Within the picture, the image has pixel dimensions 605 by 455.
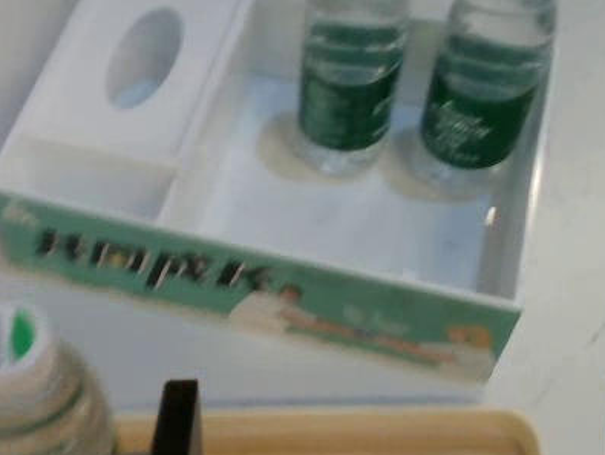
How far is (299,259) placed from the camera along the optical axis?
0.490 m

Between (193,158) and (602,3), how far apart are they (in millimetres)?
361

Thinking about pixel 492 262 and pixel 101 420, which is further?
pixel 492 262

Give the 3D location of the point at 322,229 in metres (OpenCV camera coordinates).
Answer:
(0.013, 0.001, 0.595)

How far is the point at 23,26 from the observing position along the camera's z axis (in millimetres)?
695

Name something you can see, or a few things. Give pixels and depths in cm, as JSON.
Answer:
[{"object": "box", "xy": [245, 284], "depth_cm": 52.3}]

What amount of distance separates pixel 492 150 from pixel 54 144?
261mm

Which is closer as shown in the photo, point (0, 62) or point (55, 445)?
point (55, 445)

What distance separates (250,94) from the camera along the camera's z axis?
0.657m

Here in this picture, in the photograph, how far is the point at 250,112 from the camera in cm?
64.8

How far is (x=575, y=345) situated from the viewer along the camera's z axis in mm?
557

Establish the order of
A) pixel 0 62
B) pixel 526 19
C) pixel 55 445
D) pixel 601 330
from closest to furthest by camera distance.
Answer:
pixel 55 445
pixel 526 19
pixel 601 330
pixel 0 62

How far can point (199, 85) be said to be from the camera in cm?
56.1

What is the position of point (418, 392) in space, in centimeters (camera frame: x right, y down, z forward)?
(6.6, 9.5, 53.6)

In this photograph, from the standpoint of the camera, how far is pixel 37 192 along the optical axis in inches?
22.26

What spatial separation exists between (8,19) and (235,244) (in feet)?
1.069

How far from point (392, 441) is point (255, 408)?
0.259 ft

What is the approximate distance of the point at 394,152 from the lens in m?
0.632
